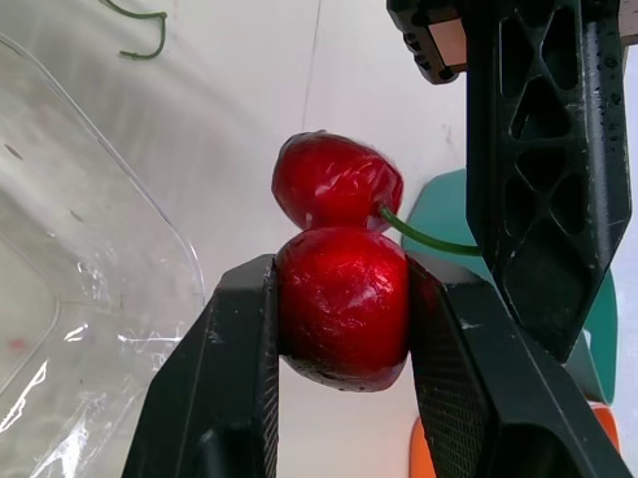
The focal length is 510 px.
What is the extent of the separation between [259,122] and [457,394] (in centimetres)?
30.7

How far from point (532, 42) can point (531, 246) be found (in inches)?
1.60

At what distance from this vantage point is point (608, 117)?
0.099m

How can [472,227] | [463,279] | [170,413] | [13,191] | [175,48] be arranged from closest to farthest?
[170,413] → [463,279] → [472,227] → [13,191] → [175,48]

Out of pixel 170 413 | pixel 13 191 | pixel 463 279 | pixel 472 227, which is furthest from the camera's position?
pixel 13 191

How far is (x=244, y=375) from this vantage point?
6.3 centimetres

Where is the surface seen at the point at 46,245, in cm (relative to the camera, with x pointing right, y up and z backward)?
(-12.5, -0.3, -22.4)

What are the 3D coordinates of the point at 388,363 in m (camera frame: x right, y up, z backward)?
(0.012, -0.021, -0.087)

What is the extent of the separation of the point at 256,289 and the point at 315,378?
0.081 feet

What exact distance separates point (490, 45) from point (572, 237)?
0.142ft

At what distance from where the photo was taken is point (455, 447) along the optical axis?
6.8 centimetres

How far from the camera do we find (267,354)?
0.068m

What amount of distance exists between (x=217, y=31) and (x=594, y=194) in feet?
0.943

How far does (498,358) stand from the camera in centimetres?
6.4

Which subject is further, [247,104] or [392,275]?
[247,104]

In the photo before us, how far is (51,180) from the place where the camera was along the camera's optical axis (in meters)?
0.216

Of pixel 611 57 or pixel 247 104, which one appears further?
pixel 247 104

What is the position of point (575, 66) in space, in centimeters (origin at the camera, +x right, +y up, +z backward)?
(5.0, 3.4, -10.0)

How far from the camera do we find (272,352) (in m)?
0.074

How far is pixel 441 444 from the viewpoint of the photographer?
0.246ft

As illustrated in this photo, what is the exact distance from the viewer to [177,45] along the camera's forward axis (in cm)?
29.5

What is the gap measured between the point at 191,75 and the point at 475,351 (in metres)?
0.282
